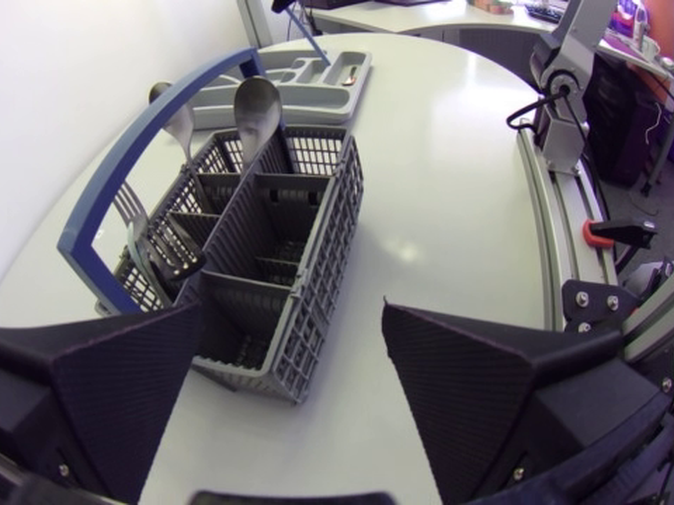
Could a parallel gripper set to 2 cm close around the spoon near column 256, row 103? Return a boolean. false
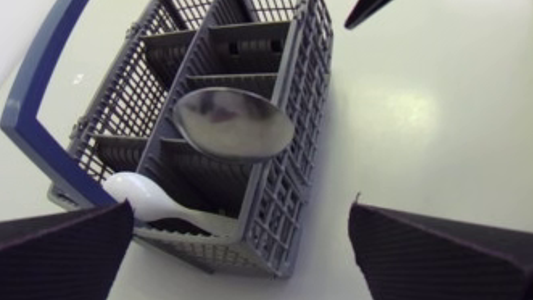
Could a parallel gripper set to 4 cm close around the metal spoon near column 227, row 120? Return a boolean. true
